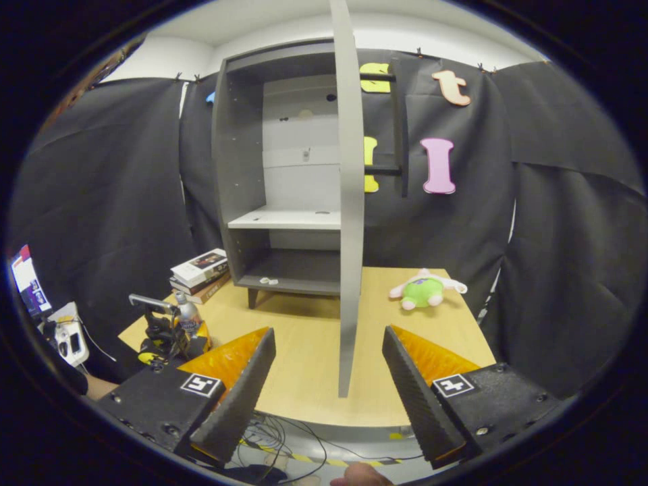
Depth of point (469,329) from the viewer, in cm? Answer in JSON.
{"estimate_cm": 48}
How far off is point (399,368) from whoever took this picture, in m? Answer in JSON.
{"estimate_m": 0.10}
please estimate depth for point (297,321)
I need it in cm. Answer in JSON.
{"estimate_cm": 62}
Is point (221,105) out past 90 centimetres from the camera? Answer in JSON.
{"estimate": false}
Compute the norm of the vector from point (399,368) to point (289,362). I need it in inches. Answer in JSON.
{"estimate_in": 18}
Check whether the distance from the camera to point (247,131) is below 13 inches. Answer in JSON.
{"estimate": false}
